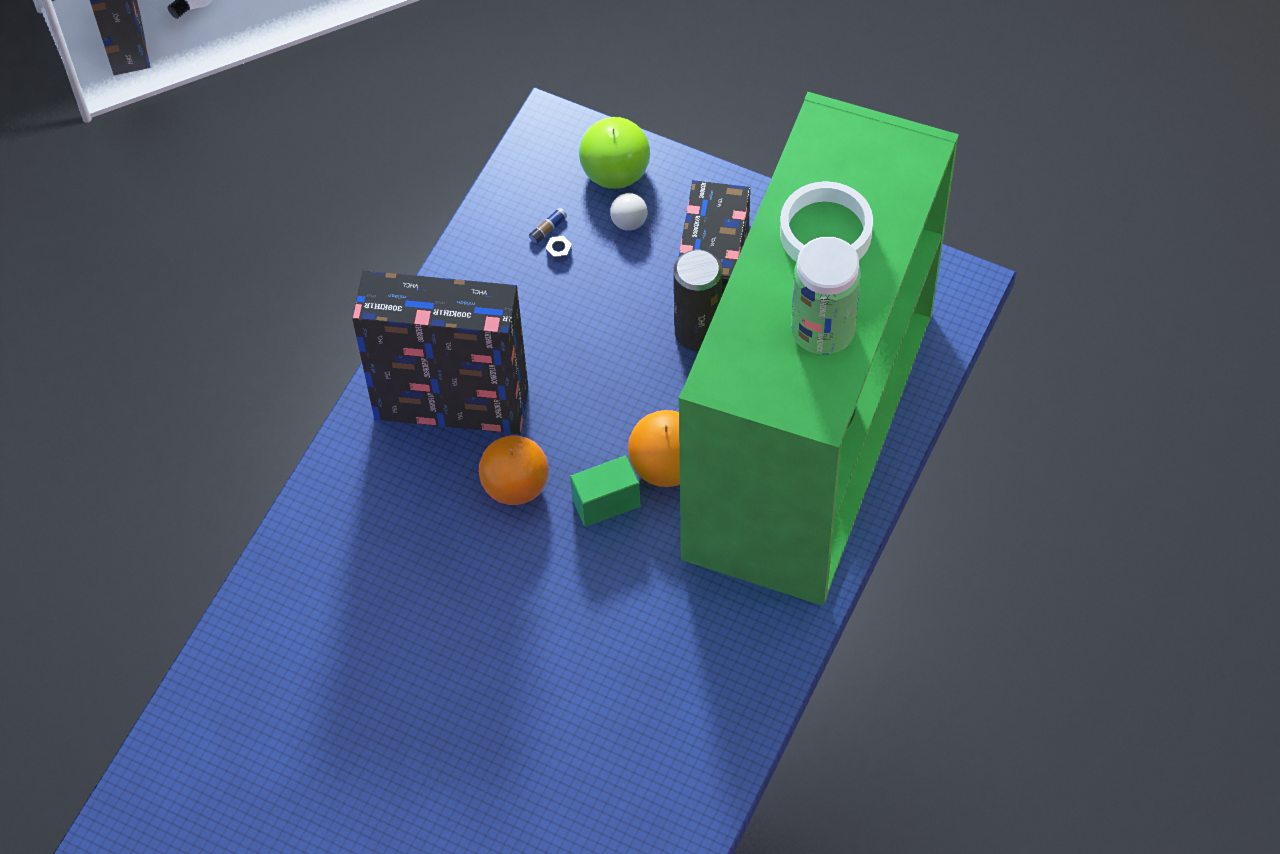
What is the depth value of the battery seen at (547, 225), in meters?

2.98 m or so.

Give the depth of the box seen at (442, 351) relative to the camera. Give it in meters.

2.73 m.

Estimate depth: the block seen at (605, 491). Give it in meters.

It's roughly 2.76 m from the lens.

How far away does point (867, 15) sit from the point where this was shot, in meters?

4.09 m from the camera.

how about the can seen at (695, 296), is it farther than 1.2 m from the camera

Yes.

Is the distance from the camera to point (781, 763) greater than the distance to point (795, 572)?

Yes.

Measured from the camera, is point (649, 122) farther than point (433, 422)?

Yes.

